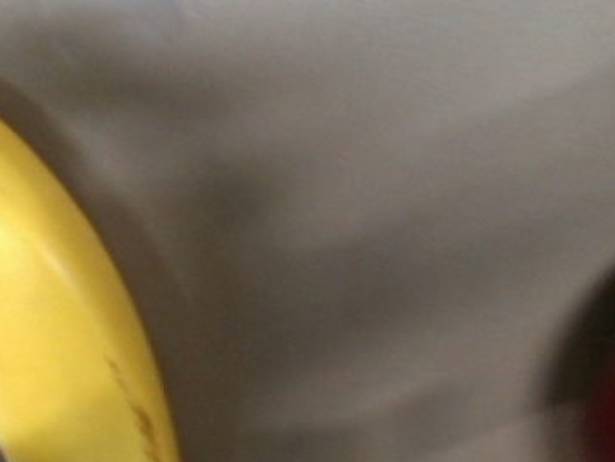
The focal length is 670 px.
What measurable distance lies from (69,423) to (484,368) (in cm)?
10.5

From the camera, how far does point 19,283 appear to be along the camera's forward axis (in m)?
0.112

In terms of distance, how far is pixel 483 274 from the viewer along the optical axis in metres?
0.167

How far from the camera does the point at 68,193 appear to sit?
0.132 meters

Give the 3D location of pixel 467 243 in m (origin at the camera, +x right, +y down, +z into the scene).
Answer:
(0.037, 0.003, 0.163)

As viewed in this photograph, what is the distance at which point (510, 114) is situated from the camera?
6.13 inches

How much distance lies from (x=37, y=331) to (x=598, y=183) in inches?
5.09

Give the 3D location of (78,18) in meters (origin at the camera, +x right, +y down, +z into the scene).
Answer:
(-0.046, -0.043, 0.130)

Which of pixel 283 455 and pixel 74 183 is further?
pixel 283 455

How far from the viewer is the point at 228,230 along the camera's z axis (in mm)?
151

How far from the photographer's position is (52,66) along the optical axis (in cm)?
13.2

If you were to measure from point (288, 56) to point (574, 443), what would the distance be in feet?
0.425

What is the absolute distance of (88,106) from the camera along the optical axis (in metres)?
0.136

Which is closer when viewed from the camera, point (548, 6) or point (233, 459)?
point (548, 6)

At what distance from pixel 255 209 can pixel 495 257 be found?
59mm

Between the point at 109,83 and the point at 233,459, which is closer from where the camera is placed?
the point at 109,83

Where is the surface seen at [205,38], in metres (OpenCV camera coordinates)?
(-0.021, -0.039, 0.137)

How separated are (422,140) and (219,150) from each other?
0.148 ft

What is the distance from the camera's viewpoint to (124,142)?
0.140 m

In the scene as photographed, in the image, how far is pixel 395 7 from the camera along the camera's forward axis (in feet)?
0.470

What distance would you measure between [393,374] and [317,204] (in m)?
0.050
